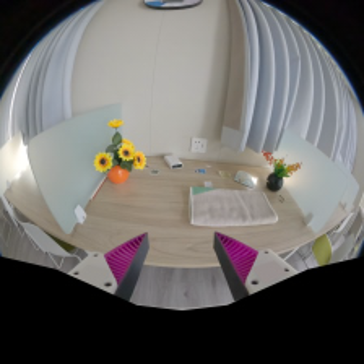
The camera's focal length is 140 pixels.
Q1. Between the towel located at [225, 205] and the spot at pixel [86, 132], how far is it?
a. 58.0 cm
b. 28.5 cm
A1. a.

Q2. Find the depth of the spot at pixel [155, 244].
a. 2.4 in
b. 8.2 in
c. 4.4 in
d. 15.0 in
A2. d.

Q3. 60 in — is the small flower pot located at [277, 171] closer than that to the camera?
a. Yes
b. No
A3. a.

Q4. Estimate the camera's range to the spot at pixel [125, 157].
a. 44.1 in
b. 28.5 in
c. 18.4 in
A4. c.

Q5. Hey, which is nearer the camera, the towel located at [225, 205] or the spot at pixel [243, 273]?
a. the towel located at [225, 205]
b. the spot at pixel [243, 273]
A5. b.

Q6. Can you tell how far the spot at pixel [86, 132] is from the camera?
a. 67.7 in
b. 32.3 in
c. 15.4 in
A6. c.

